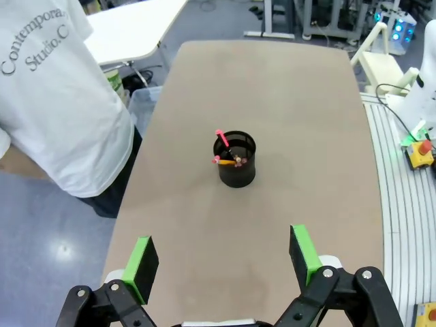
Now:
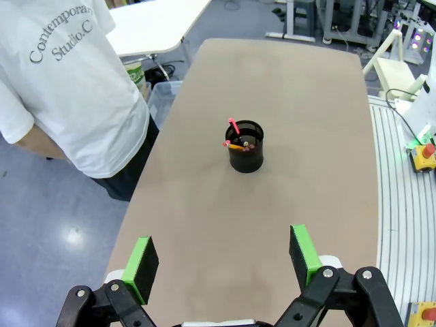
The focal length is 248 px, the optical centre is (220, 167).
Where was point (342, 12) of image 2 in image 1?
[321, 7]
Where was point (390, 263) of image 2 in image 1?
[393, 265]
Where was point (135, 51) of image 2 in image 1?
[112, 59]
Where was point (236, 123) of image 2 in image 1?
[224, 135]
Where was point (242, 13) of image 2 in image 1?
[219, 13]
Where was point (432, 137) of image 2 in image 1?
[427, 133]
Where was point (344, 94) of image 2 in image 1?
[335, 93]
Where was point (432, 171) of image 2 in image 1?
[429, 167]
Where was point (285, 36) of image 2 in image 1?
[263, 34]
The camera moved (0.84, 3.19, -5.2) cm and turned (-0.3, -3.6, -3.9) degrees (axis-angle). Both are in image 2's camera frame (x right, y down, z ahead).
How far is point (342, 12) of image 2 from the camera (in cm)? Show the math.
In image 1: (321, 7)
Lens distortion: too large to triangulate
Depth by eye ~ 201.4 cm
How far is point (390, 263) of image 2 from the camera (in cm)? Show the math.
In image 1: (393, 265)
Lens distortion: too large to triangulate
Depth by eye ~ 54.2 cm
